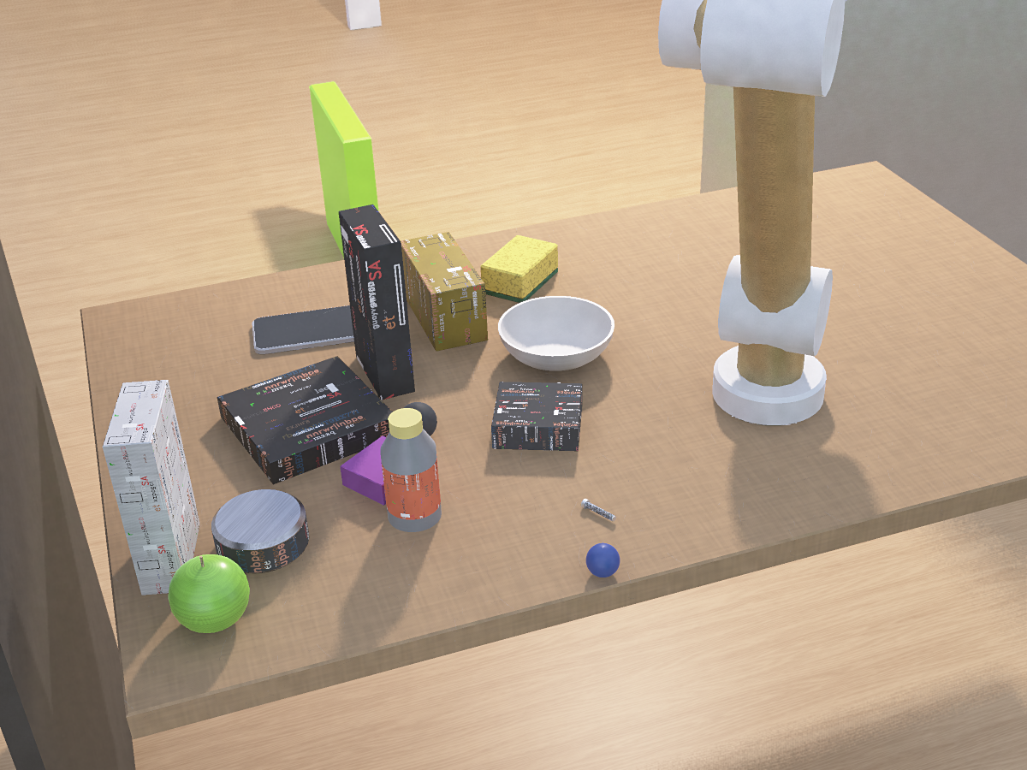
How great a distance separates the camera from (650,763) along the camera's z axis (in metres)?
1.708

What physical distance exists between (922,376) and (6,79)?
3.458 meters

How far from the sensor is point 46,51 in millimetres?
4222

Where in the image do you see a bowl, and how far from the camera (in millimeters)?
[556, 332], 1461 millimeters

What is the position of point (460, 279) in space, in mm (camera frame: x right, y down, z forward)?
(-60, -118, 1432)

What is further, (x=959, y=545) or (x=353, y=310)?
(x=959, y=545)

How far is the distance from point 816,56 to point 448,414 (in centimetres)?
55.3

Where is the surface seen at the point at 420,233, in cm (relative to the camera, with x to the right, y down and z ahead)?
(-21.9, -35.7, 302.6)

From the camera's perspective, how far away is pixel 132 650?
3.520ft

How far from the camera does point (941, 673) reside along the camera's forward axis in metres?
1.822

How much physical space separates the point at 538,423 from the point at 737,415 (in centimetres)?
20.8

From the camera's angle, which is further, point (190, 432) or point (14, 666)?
point (190, 432)

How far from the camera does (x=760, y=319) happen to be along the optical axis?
4.118ft

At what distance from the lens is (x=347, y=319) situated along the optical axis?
4.917 feet

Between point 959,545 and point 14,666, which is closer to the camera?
point 14,666

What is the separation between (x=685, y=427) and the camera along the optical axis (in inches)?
51.58

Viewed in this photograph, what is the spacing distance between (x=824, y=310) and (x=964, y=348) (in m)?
0.232

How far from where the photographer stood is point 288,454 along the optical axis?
124.9 centimetres
